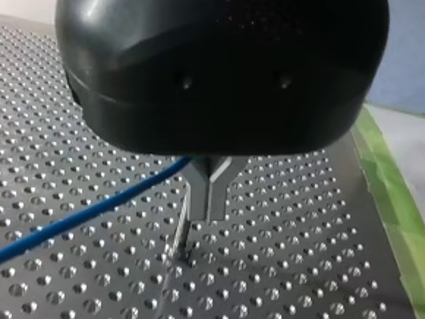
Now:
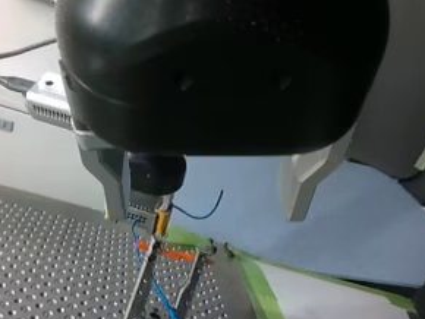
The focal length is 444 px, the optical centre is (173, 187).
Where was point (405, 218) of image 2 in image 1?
out of view
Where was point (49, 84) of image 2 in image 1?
out of view
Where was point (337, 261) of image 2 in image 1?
out of view
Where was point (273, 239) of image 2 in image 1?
[385, 83]
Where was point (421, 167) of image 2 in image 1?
out of view
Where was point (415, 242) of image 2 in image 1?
out of view
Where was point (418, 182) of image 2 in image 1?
out of view
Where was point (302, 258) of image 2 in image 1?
[419, 101]
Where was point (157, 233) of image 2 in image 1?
hidden
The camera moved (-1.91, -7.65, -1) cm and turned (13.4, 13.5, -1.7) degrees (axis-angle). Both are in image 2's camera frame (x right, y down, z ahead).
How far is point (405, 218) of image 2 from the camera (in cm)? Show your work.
In image 1: out of view, so can't triangulate
Estimated depth ≈ 98.5 cm
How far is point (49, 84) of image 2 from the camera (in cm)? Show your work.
In image 1: out of view, so can't triangulate
Estimated depth ≈ 31.6 cm
